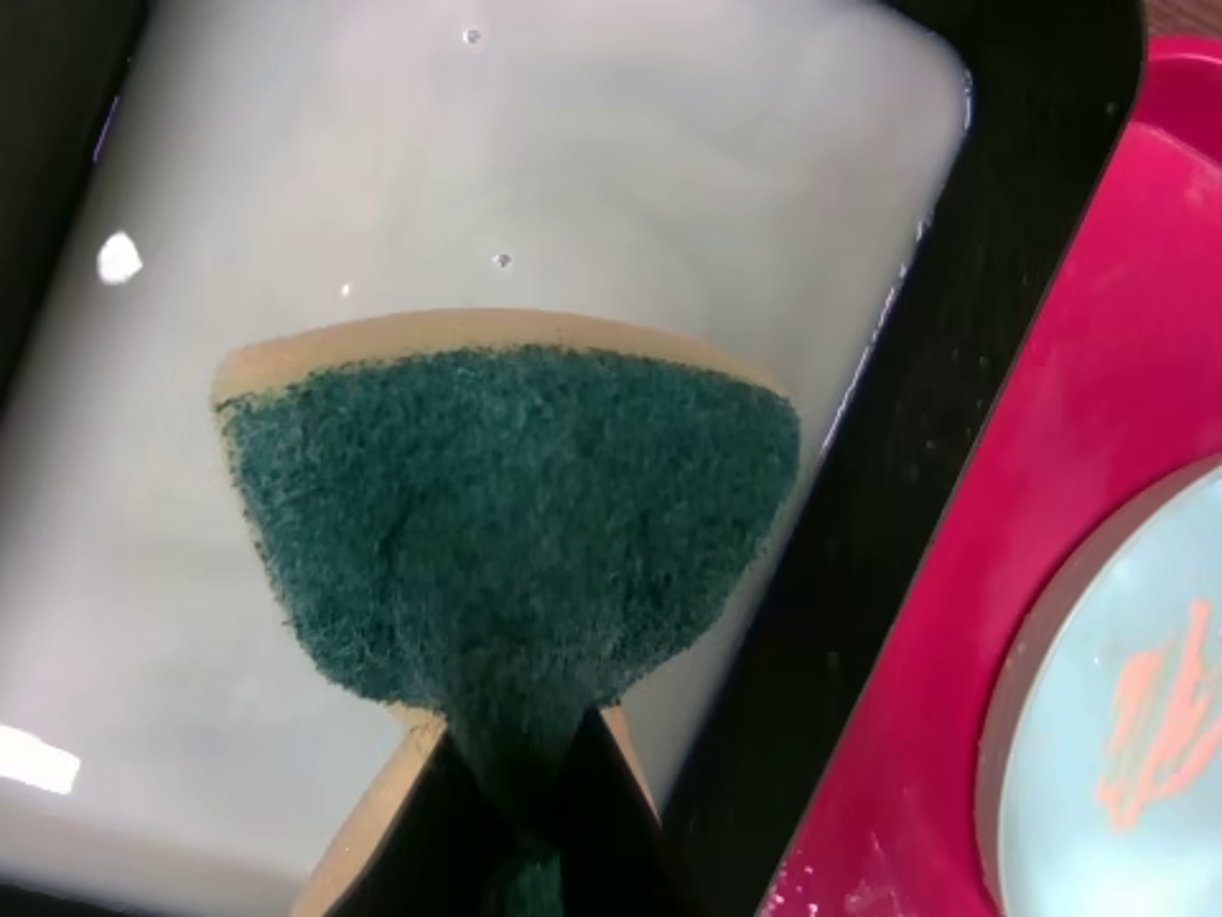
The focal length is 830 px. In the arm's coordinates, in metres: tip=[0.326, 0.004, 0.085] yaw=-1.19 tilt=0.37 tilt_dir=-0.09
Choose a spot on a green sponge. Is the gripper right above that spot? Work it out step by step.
Green sponge: pixel (515, 469)
Spot straight below the gripper: (522, 753)
Error right in the picture ≈ -0.001 m
Error up in the picture ≈ 0.034 m
Picture right, in the arm's axes = (cos(yaw), sin(yaw)) = (cos(-1.19), sin(-1.19)) = (0.372, -0.928)
Picture up, in the arm's axes = (-sin(yaw), cos(yaw)) = (0.928, 0.372)
Move = error right × picture right + error up × picture up = -0.001 × (0.372, -0.928) + 0.034 × (0.928, 0.372) = (0.031, 0.014) m
New position = tip + move = (0.326, 0.004) + (0.031, 0.014) = (0.357, 0.018) m
Distance to move = √(0.031² + 0.014²) = 0.034 m
Lined up (within 0.02 m)? 0.034 ≥ 0.02, so no
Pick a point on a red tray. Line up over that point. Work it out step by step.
Red tray: pixel (1182, 355)
Spot straight below the gripper: (522, 753)
Error right in the picture ≈ 0.190 m
Error up in the picture ≈ 0.048 m
Picture right, in the arm's axes = (cos(yaw), sin(yaw)) = (cos(-1.19), sin(-1.19)) = (0.372, -0.928)
Picture up, in the arm's axes = (-sin(yaw), cos(yaw)) = (0.928, 0.372)
Move = error right × picture right + error up × picture up = 0.190 × (0.372, -0.928) + 0.048 × (0.928, 0.372) = (0.115, -0.158) m
New position = tip + move = (0.326, 0.004) + (0.115, -0.158) = (0.441, -0.154) m
Distance to move = √(0.115² + (-0.158)²) = 0.195 m
Lined up before the move (within 0.02 m)? 0.195 ≥ 0.02, so no
